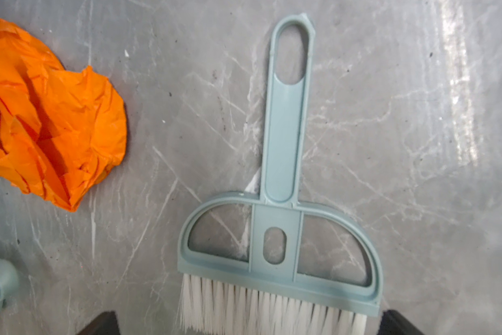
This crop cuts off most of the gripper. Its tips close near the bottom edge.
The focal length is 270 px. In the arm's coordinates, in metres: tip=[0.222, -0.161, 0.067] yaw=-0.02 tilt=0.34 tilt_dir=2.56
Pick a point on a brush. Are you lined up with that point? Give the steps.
Brush: at (280, 228)
Where the gripper would land: (277, 241)
Offset right in the image ≈ 0.002 m
Offset up in the image ≈ 0.008 m
Image right, in the arm's axes = (cos(yaw), sin(yaw)) = (cos(-0.02), sin(-0.02)) = (1.000, -0.020)
Image up, in the arm's axes = (-sin(yaw), cos(yaw)) = (0.020, 1.000)
Move = offset right * image right + offset up * image up = 0.002 * (1.000, -0.020) + 0.008 * (0.020, 1.000) = (0.002, 0.008) m
New position = tip + move = (0.222, -0.161) + (0.002, 0.008) = (0.224, -0.153) m
Distance to move = sqrt(0.002^2 + 0.008^2) = 0.008 m
Lined up (within 0.02 m)? 0.008 < 0.02, so yes
